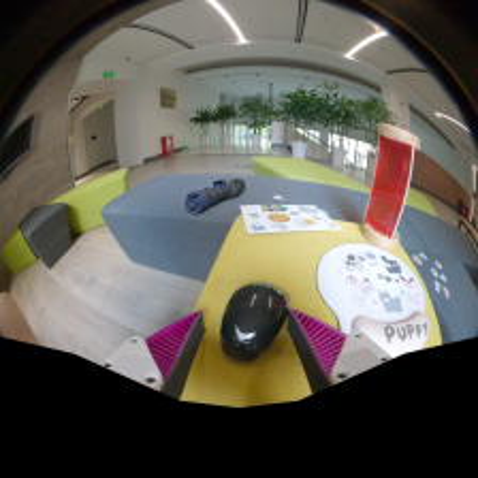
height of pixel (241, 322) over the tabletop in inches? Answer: Roughly 2.0 inches
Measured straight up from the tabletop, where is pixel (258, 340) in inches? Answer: Roughly 1.6 inches
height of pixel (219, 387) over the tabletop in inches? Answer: Roughly 0.0 inches
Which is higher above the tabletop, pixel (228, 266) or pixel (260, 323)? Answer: Pixel (260, 323)
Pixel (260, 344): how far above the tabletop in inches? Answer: Roughly 1.4 inches
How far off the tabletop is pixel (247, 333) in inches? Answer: Roughly 1.8 inches
